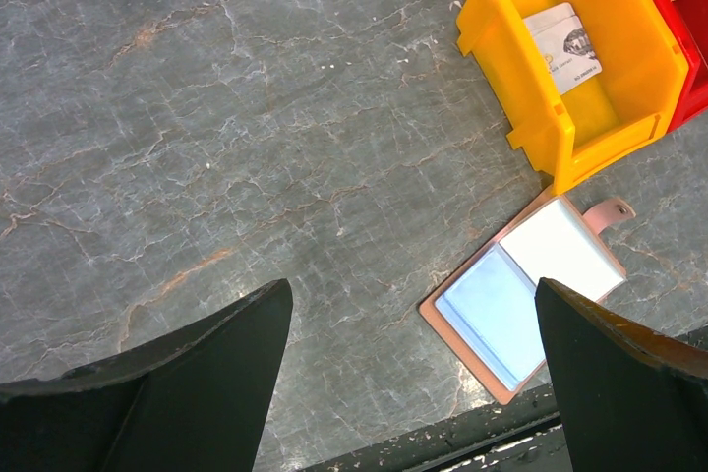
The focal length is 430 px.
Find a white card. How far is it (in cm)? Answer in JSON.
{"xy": [563, 43], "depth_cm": 36.0}
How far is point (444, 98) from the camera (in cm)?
35.2
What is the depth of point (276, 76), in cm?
32.5
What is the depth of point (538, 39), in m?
0.355
